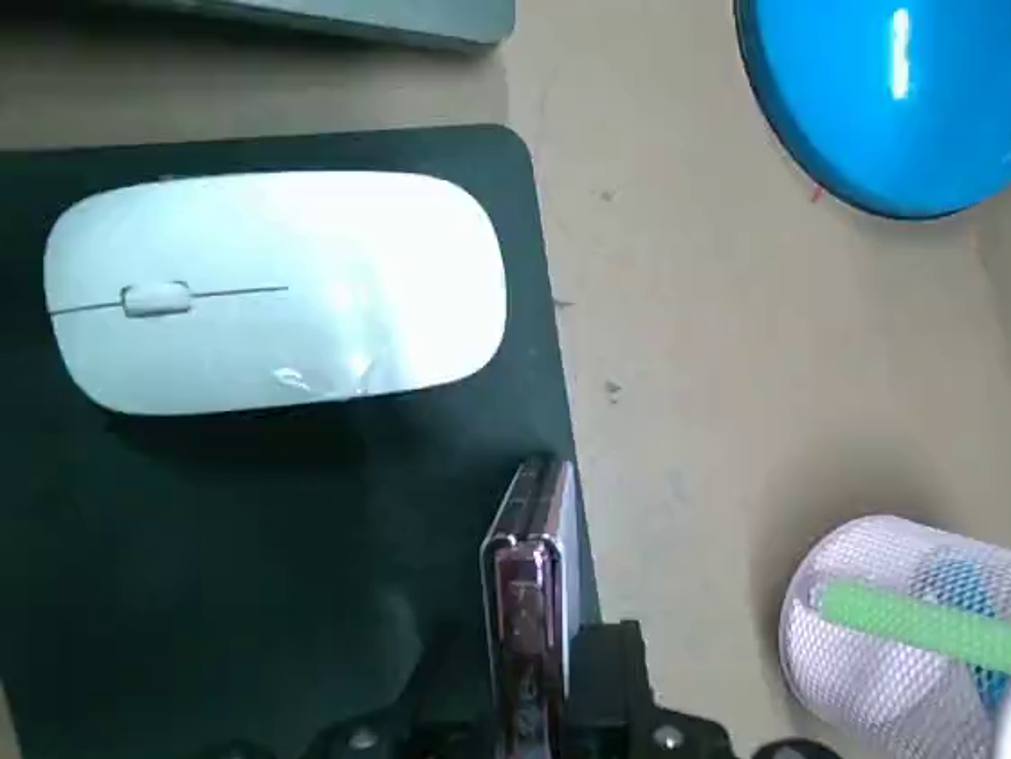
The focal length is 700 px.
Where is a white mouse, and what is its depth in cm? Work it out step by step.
Position in the image: (229, 292)
Endpoints: (49, 308), (503, 270)
Size in the image = √((503 - 49)² + (308 - 270)²) = 456 px
Real size ≈ 11.0 cm
Distance = focal length × real size / size in the image = 700 × 11.0 / 456 = 16.9 cm
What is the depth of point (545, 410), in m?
0.220
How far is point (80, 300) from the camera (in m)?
0.164
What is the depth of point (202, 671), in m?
0.196
